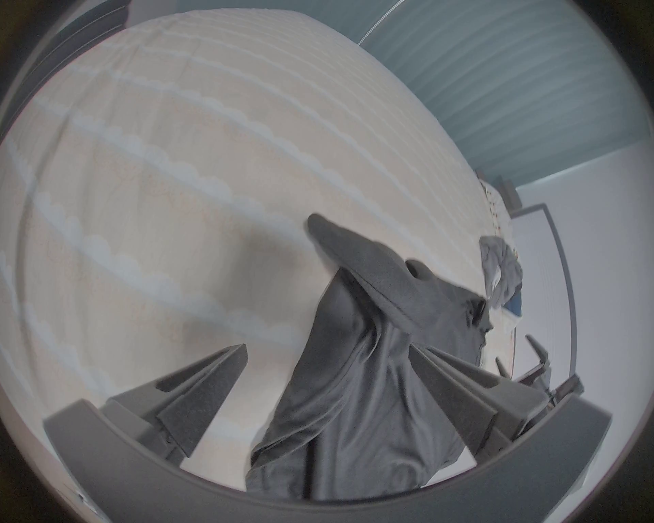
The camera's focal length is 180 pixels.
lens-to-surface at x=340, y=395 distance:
119 millimetres
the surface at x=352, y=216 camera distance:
169 millimetres
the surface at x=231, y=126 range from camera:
120 millimetres
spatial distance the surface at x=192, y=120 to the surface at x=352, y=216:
172 millimetres
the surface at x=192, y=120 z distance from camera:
101 millimetres
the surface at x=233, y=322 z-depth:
99 millimetres
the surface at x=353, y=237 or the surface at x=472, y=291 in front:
the surface at x=353, y=237
